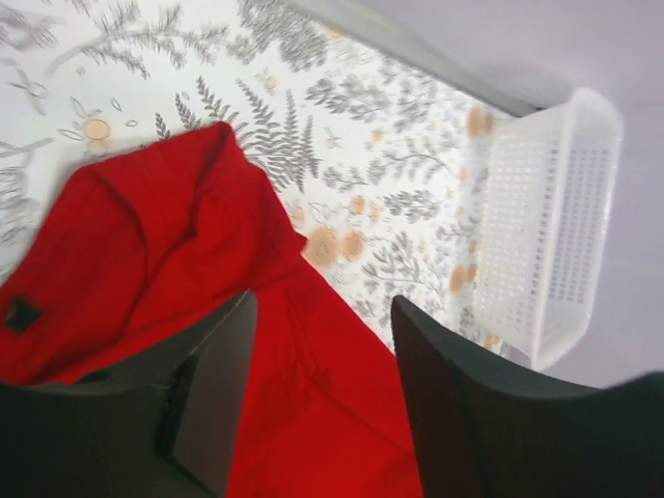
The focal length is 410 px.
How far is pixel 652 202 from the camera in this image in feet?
2.015

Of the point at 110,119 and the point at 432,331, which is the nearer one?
the point at 432,331

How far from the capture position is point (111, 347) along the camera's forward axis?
234 millimetres

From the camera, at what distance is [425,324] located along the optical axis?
110 mm

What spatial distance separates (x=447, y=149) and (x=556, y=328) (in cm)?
34.9

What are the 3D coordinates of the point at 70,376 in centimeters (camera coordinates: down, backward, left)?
(6.7, -21.8, 13.8)

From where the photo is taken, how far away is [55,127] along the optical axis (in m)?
0.206

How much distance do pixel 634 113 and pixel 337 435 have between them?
0.645 meters

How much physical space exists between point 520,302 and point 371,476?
0.924ft

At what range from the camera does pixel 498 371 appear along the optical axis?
3.07 inches

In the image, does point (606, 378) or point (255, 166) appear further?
point (606, 378)

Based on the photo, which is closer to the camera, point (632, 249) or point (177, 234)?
point (177, 234)

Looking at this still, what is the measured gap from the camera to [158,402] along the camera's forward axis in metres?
0.066

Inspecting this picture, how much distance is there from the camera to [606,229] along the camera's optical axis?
2.149 ft

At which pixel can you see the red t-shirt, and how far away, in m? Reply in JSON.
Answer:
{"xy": [157, 259], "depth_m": 0.248}

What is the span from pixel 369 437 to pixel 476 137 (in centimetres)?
38.7

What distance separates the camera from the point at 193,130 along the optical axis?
25.8 centimetres

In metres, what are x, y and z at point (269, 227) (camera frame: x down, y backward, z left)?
(-0.018, -0.297, 0.040)
